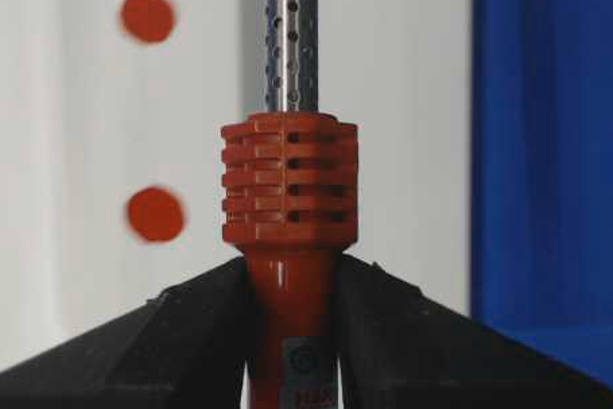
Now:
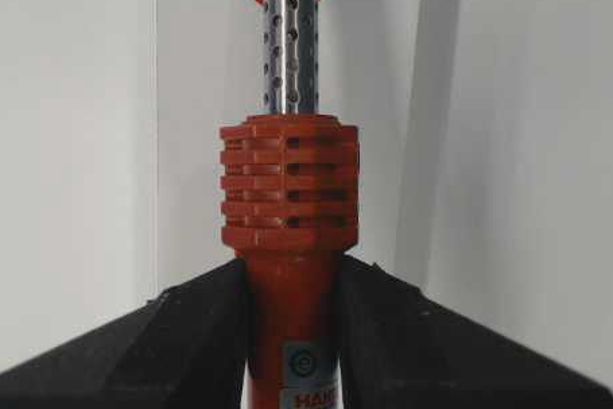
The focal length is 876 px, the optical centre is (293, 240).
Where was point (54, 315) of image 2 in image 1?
[12, 313]
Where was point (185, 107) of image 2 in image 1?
[105, 148]
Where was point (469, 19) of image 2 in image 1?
hidden
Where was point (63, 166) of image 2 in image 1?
[19, 197]
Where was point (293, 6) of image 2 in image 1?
moved
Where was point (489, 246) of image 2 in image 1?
hidden
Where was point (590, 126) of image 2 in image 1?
[393, 148]
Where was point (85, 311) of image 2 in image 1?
[36, 308]
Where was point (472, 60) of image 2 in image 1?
hidden
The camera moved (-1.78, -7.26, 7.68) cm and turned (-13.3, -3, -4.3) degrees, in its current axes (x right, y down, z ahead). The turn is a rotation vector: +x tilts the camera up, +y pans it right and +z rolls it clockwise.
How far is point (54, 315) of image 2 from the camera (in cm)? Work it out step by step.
In image 1: (12, 313)
Lens distortion: small
Corrected for the turn = (12, 313) rotated by (13.3, 3, 4.3) degrees = (62, 89)
Shift in y = 89 - 315 = -226 px
Pixels from centre = 89 - 240 = -151 px
Depth = (focal length * move down - pixels from centre * move ahead) / shift = (876 * (-7.26) - (-151) * 7.68) / (-226) = (-6359.76 - (-1159.68)) / (-226) = -5200.08 / (-226) = 23.0 cm
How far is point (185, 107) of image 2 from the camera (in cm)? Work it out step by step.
In image 1: (105, 148)
Lens distortion: small
Corrected for the turn = (105, 148) rotated by (13.3, 3, 4.3) degrees = (159, -78)
Shift in y = -78 - 107 = -185 px
Pixels from centre = -78 - 240 = -318 px
Depth = (focal length * move down - pixels from centre * move ahead) / shift = (876 * (-7.26) - (-318) * 7.68) / (-185) = (-6359.76 - (-2442.24)) / (-185) = -3917.52 / (-185) = 21.2 cm
